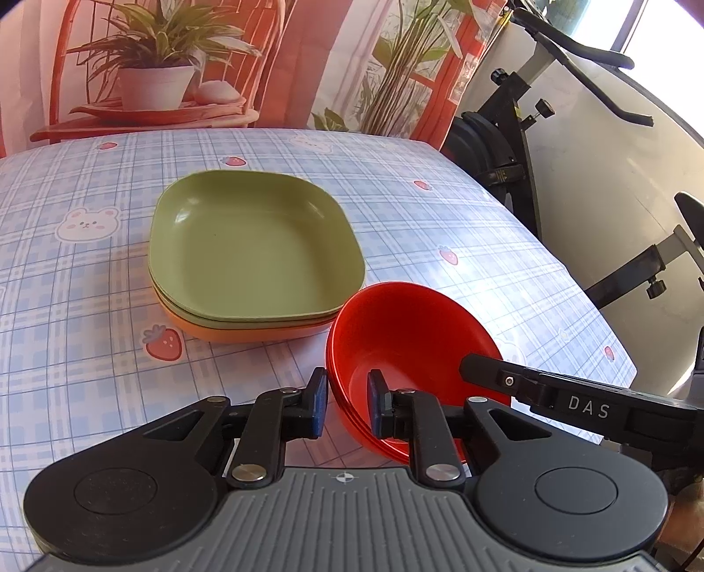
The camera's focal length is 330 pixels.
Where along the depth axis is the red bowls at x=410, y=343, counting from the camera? 0.216 m
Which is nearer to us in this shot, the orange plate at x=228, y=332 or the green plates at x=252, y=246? the orange plate
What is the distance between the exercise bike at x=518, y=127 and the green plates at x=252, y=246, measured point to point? 0.824 m
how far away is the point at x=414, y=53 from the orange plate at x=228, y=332 0.725 m
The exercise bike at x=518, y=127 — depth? 0.708 m
